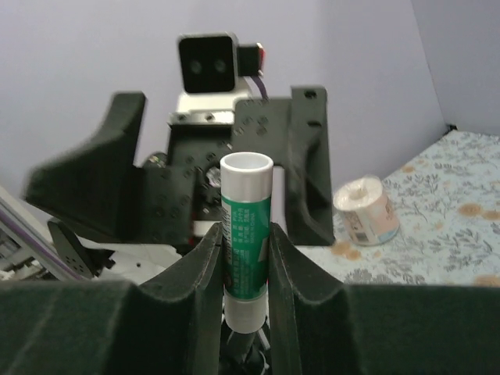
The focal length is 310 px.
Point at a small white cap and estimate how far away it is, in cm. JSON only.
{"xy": [245, 314], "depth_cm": 13.1}
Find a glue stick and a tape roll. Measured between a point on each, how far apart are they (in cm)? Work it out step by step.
Glue stick: pixel (245, 171), depth: about 10.4 cm
Tape roll: pixel (362, 202), depth: about 61.3 cm
Difference in the image plane: about 22.7 cm
Depth difference = 61.3 - 10.4 = 50.9 cm
Total distance = sqrt(difference in the image plane^2 + depth difference^2) = sqrt(22.7^2 + 50.9^2) = 55.7 cm
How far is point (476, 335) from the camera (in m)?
0.030
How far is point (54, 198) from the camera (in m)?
0.117
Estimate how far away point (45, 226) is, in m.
0.665
